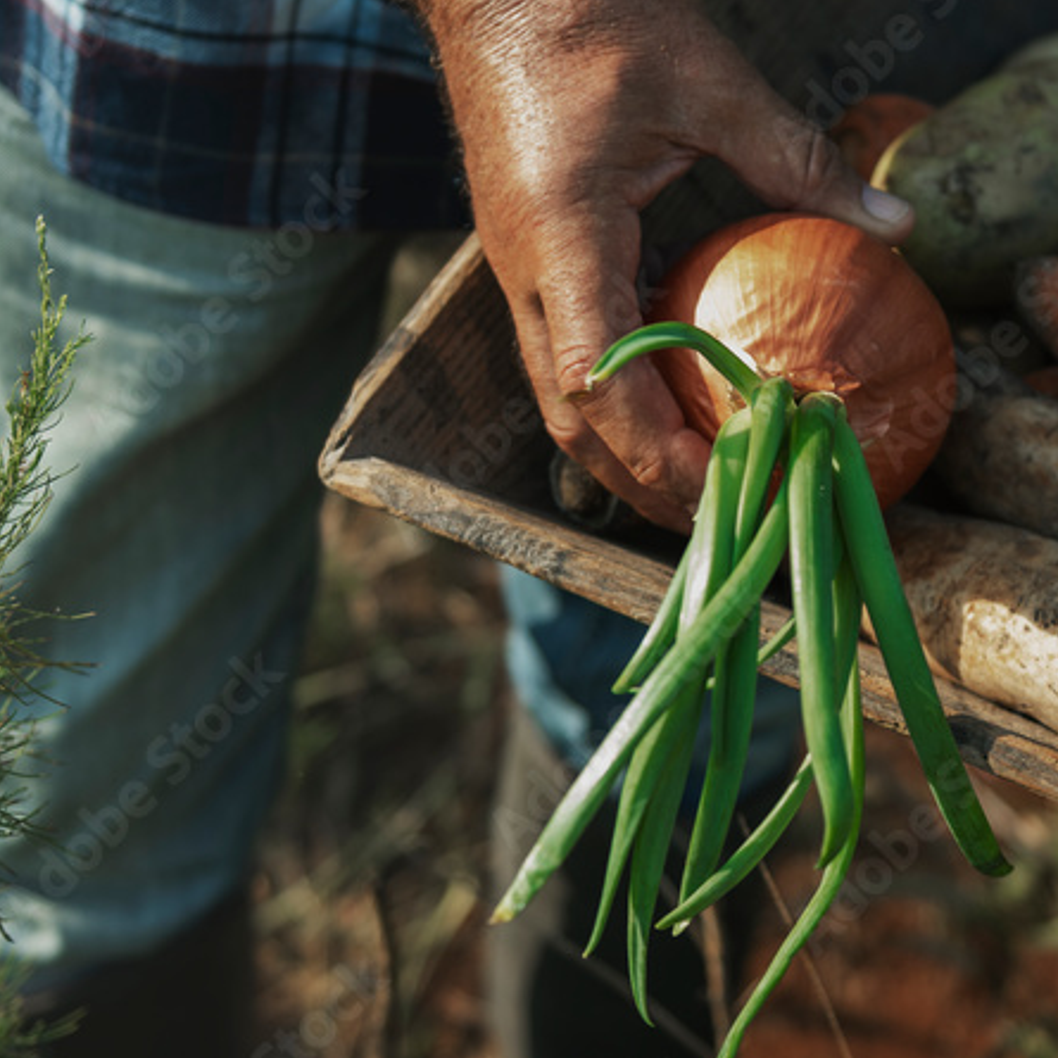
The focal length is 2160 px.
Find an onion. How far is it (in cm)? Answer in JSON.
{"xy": [819, 334], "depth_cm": 61.4}
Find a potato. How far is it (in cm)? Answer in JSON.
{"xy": [1033, 172], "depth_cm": 75.2}
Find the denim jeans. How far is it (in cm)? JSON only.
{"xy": [148, 498], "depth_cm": 78.5}
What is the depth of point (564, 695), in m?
0.859
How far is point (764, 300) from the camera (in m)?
0.616
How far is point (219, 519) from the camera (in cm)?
80.5
